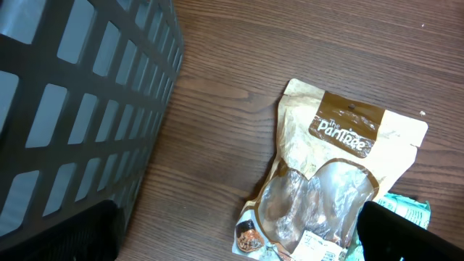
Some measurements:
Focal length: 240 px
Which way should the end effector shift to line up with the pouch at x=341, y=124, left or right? Looks like right.
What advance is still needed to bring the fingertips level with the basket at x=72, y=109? Still 1.7 in.
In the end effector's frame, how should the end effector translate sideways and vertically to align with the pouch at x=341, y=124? The sideways and vertical offset from the gripper's axis to the pouch at x=341, y=124 is 5.0 in to the right and 1.6 in down.
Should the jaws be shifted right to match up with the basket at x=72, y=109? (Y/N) N.
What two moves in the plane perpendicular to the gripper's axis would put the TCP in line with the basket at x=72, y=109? The gripper should go 3.3 in to the left and 1.2 in up.
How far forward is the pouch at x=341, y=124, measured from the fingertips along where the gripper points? The pouch at x=341, y=124 is 7.2 in ahead.
